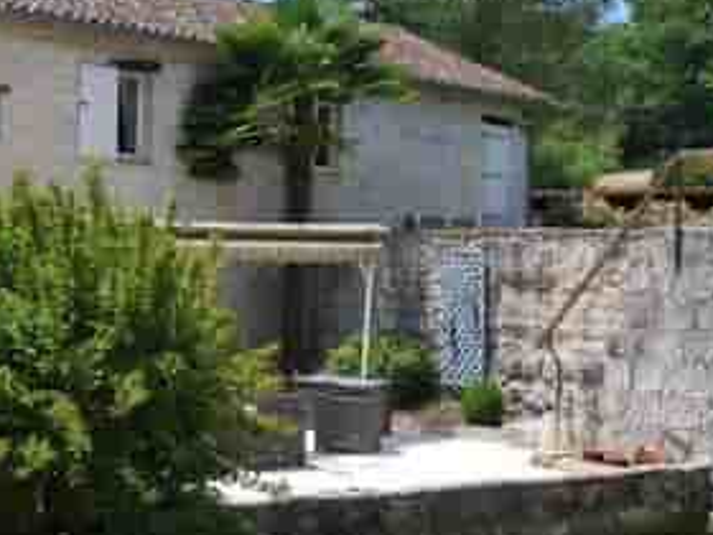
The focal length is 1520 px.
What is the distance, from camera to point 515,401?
1919 centimetres

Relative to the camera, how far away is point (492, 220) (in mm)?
27164

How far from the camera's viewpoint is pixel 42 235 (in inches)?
382

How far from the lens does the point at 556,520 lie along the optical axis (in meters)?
14.8

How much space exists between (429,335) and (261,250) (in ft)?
10.8

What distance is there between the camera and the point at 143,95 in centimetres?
2142

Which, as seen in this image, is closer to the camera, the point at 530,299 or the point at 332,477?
the point at 332,477

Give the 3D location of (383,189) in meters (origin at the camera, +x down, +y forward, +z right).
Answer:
(-1.27, 24.78, 0.43)

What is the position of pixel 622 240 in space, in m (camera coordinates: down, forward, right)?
(-0.32, 17.65, 3.05)

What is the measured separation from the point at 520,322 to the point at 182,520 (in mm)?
10272

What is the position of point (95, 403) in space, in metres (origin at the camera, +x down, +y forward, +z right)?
(0.82, 9.16, -1.57)

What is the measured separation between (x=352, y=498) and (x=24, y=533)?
4358 mm

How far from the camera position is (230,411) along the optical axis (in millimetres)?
9753

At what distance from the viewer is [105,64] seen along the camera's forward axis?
20.7 metres

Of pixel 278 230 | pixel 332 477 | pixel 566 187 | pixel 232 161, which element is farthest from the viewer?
pixel 566 187

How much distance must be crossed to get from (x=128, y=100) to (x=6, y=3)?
8.82ft

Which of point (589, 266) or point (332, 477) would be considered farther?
point (589, 266)

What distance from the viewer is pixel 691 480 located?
1597 cm

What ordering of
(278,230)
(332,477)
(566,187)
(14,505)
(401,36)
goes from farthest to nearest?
(566,187) > (401,36) > (278,230) > (332,477) > (14,505)

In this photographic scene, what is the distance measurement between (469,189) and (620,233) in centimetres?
921

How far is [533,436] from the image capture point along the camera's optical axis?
1843 cm

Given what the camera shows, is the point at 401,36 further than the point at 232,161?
Yes

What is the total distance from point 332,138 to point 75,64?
166 inches
